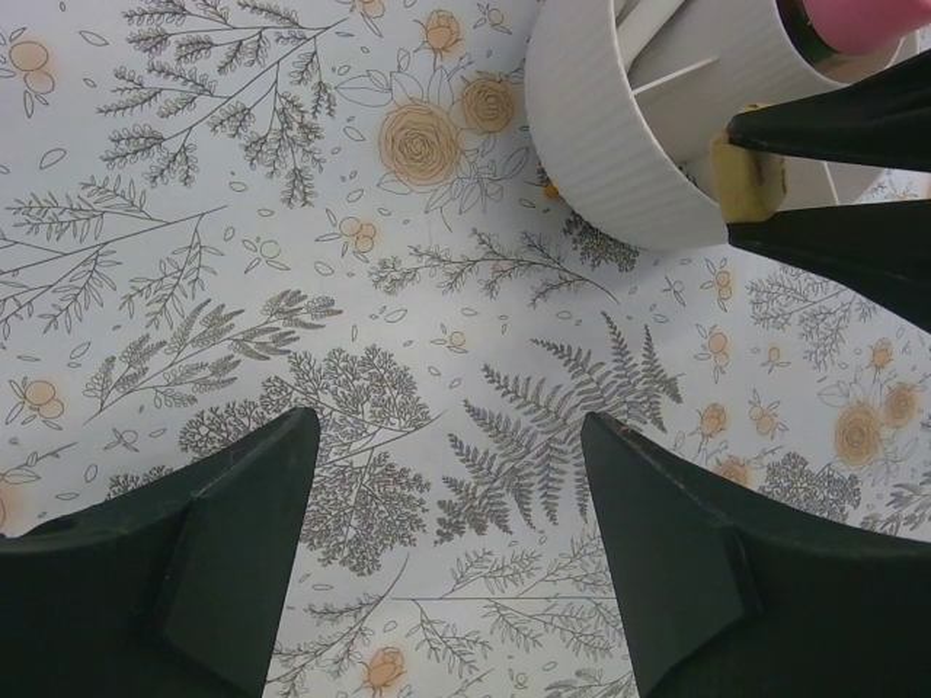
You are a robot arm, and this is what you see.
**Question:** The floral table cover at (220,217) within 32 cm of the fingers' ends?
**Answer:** yes

